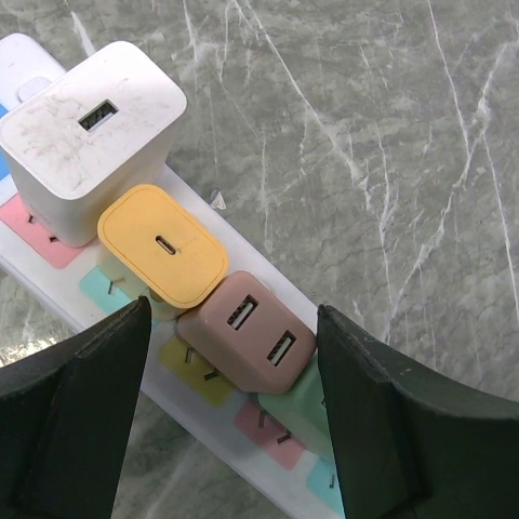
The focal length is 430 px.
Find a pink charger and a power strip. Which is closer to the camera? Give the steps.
Pink charger: pixel (244, 330), depth ≈ 13.9 cm
Power strip: pixel (8, 60), depth ≈ 17.7 cm
Compare the depths: 13.9 < 17.7
Closer: pink charger
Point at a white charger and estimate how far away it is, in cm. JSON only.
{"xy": [89, 130], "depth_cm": 12.5}
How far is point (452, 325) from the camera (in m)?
0.263
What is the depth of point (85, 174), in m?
0.122
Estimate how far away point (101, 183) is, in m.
0.123
